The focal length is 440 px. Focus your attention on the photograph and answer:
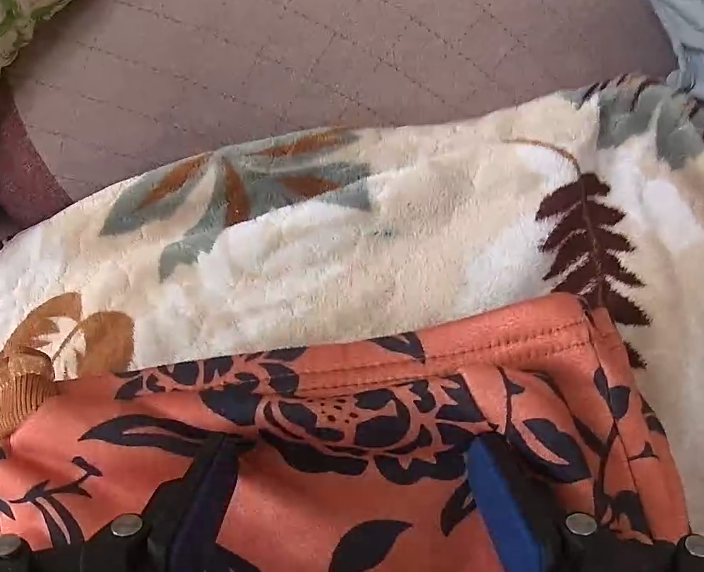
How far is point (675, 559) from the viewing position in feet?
0.18

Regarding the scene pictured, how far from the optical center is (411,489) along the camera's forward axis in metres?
0.10

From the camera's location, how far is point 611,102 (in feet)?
0.64

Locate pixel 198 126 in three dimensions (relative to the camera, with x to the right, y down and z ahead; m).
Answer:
(-0.099, -0.106, 0.258)

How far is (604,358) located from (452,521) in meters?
0.07

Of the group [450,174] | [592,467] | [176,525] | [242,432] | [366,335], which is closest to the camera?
[176,525]

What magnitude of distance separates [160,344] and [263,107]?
0.529 feet

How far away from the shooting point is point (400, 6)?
22.7 centimetres

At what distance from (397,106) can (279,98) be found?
0.254ft

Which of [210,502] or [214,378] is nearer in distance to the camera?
[210,502]

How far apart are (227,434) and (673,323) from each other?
185mm

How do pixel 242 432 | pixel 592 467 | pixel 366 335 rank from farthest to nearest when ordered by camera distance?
pixel 366 335, pixel 242 432, pixel 592 467

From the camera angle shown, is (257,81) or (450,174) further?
(257,81)

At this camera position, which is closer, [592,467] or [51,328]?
[592,467]

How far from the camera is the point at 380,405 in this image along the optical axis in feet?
0.37

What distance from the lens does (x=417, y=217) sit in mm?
193

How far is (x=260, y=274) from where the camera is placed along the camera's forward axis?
0.20 meters

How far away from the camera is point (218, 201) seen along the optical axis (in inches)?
8.75

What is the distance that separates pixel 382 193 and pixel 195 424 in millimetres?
132

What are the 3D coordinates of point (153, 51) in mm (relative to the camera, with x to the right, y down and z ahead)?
(-121, -148, 220)

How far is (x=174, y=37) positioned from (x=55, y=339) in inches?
7.55

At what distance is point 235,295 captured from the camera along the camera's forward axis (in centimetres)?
19.6

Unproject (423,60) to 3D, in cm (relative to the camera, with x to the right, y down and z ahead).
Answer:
(4.6, -14.8, 25.3)
